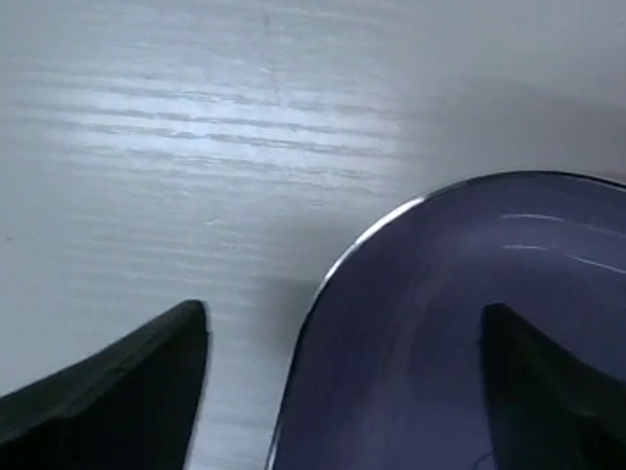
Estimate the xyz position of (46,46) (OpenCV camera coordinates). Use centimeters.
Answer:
(-6.9, -4.9, 18.3)

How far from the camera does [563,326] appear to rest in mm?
163

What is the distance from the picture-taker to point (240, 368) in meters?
0.183

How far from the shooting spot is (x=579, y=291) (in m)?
0.161

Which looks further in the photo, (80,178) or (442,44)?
(80,178)

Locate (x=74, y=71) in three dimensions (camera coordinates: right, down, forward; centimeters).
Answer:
(-6.1, -4.2, 18.3)

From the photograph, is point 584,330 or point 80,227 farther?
point 80,227

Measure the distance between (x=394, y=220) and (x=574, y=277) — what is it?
0.147 feet

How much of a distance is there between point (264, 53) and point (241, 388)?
0.086 metres

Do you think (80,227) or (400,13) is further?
(80,227)

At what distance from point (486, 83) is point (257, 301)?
79 millimetres

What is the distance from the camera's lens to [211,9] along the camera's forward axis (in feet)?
0.569

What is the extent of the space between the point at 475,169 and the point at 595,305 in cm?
4.3

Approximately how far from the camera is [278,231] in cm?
17.6

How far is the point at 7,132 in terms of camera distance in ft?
0.618

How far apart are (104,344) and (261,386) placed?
0.044 m

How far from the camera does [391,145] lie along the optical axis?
168mm

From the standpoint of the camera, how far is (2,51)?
0.186m

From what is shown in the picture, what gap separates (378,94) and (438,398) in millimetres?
77

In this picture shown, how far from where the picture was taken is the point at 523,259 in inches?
6.38

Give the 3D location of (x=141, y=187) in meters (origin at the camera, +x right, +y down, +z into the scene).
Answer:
(-0.044, -0.012, 0.183)
